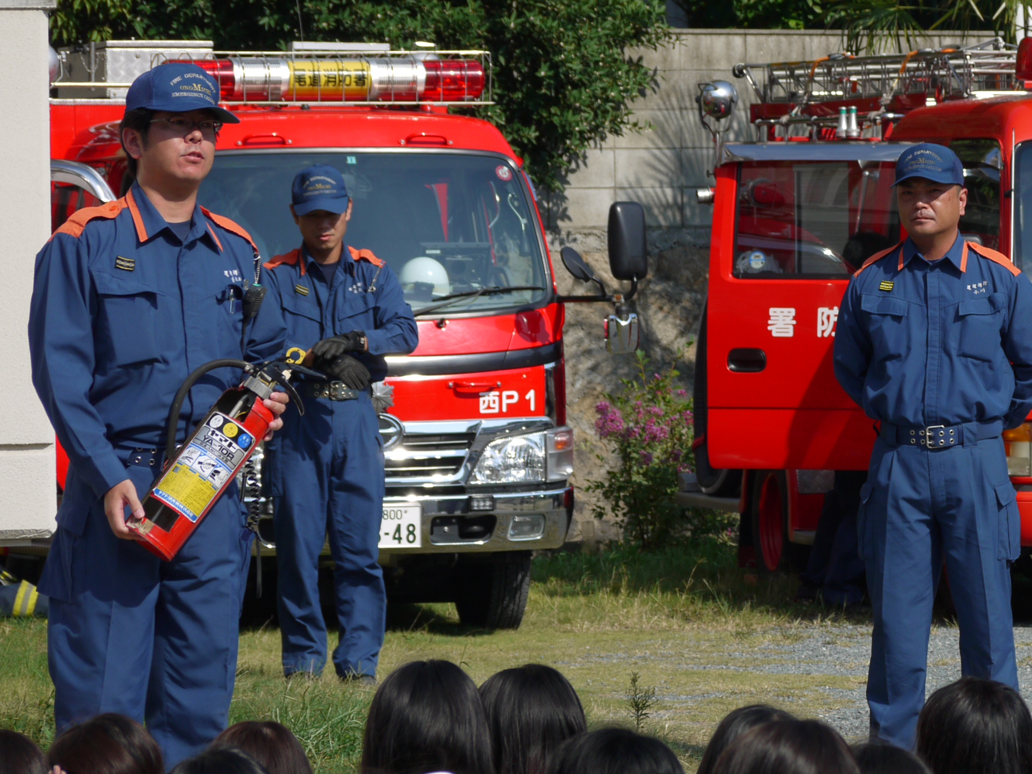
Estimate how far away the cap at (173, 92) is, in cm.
1625.0
